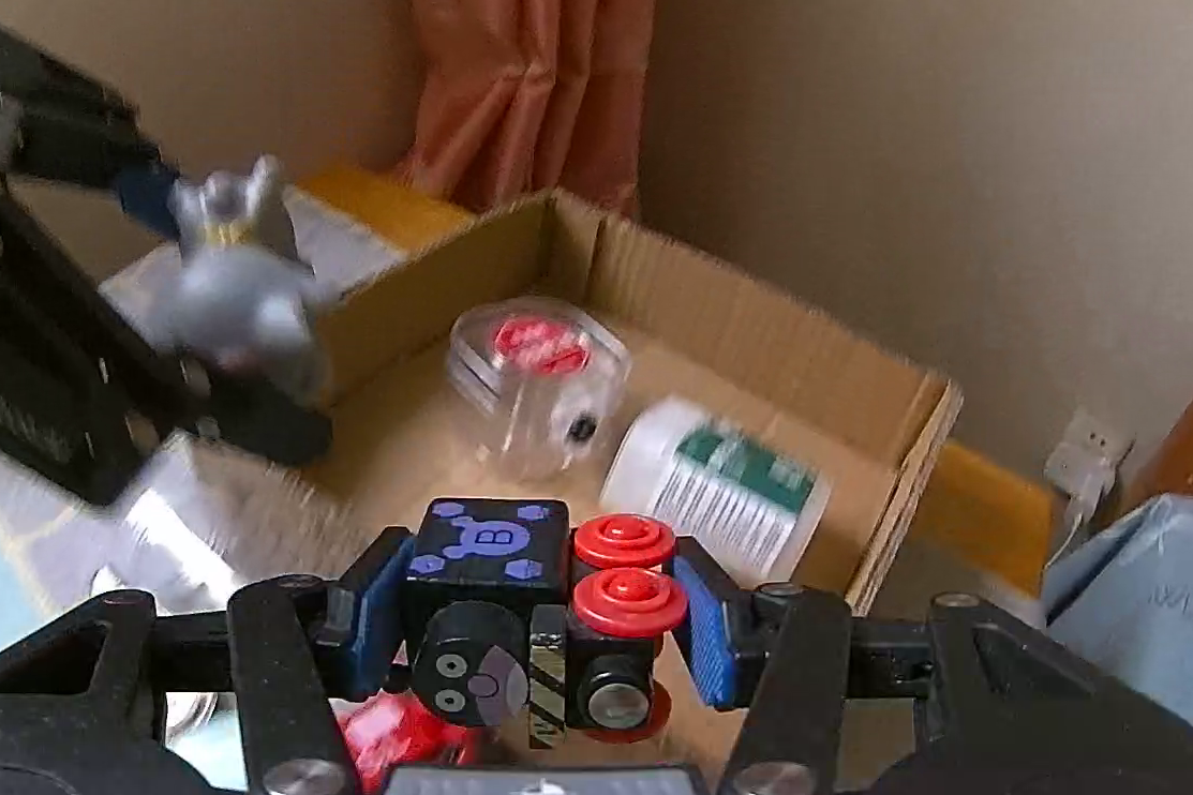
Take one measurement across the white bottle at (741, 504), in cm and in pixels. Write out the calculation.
True size: about 8.0 cm
Endpoints: (623, 443), (808, 539)
Size in pixels = sqrt((808 - 623)^2 + (539 - 443)^2) = 208 px
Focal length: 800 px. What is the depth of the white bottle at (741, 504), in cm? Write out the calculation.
Depth = focal length * true size / size in pixels = 800 * 8.0 / 208 = 30.8 cm
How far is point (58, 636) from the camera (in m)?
0.08
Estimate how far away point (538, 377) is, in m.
0.34
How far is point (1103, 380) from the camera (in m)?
0.75
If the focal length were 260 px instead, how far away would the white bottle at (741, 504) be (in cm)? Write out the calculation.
Depth = focal length * true size / size in pixels = 260 * 8.0 / 208 = 10.0 cm
